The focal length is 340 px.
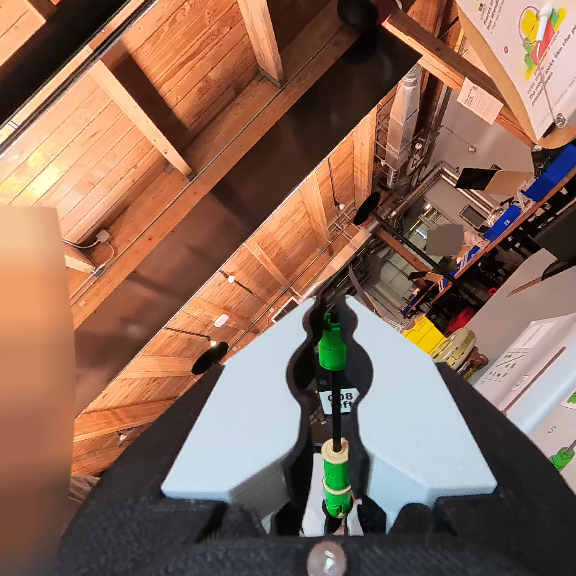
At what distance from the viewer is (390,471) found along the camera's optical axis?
0.201 feet

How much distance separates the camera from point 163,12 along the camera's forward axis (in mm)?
2718

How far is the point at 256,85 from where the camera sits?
11.914 feet

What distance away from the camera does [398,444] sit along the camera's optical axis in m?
0.07

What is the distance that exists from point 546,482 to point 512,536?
0.048ft

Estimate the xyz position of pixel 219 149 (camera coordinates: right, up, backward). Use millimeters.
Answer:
(-616, 1285, -3567)

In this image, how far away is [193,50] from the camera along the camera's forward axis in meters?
3.05

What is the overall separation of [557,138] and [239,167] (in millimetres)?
3360

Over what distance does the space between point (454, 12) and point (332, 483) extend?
249.85 inches

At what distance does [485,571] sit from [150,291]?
3.60 metres

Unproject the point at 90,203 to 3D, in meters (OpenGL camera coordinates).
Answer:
(-1.654, 0.684, -3.298)

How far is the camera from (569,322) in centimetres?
29.8

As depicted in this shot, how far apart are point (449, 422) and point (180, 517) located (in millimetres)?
57

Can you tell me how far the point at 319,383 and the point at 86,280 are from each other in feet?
12.44

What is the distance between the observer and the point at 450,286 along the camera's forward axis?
4.21 meters

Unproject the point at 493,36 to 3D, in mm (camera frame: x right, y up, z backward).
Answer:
(230, 273, -382)

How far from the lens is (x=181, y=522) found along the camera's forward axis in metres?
0.06

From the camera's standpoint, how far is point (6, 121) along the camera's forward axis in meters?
2.09
